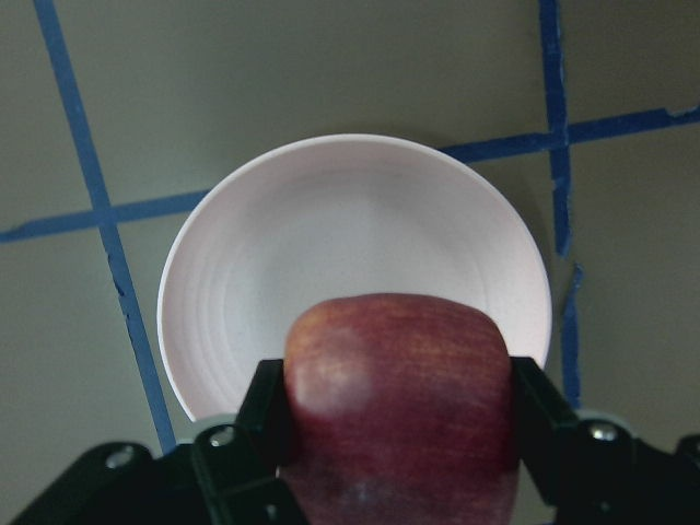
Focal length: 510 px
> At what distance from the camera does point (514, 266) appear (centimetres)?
About 25.3 centimetres.
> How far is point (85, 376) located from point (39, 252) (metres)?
About 0.075 metres.
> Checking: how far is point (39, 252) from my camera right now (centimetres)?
About 27.6 centimetres.
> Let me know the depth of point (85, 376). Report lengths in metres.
About 0.294 metres.
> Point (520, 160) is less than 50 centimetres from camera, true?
Yes.
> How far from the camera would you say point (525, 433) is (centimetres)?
About 13.4 centimetres.
